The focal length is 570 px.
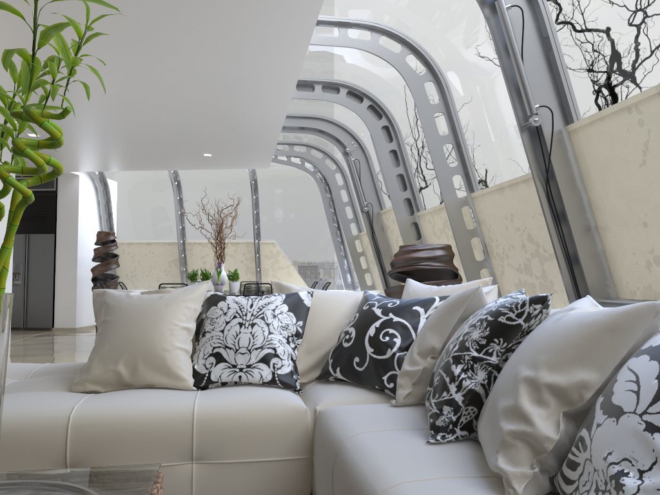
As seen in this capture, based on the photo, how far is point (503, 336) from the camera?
1712 millimetres

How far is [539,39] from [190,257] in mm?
9288

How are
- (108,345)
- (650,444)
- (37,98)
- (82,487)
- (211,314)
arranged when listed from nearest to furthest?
(650,444)
(82,487)
(108,345)
(211,314)
(37,98)

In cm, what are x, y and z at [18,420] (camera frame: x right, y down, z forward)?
(-116, 64, 213)

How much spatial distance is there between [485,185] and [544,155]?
133 centimetres

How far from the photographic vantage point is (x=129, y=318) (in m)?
2.62

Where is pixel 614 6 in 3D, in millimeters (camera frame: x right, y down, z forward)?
(1504, -1275, 3020)

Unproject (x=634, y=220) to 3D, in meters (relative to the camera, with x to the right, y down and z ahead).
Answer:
(1.72, -0.15, 3.23)

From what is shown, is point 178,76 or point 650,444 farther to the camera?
point 178,76

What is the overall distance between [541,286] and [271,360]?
8.77 ft

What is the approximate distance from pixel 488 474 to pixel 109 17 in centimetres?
412

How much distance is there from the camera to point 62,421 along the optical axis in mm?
2148

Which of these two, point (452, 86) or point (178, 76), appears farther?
point (178, 76)

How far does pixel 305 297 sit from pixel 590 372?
5.70ft

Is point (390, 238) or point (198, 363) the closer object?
point (198, 363)

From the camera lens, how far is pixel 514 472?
49.6 inches

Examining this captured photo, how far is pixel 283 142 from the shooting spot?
31.4 ft

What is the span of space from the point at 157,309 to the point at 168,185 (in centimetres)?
931

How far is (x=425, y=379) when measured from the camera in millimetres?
2146

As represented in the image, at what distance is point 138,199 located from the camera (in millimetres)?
11633

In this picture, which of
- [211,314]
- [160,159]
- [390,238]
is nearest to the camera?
[211,314]

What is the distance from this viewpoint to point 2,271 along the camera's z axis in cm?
128

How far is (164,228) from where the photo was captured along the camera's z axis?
11.7 m
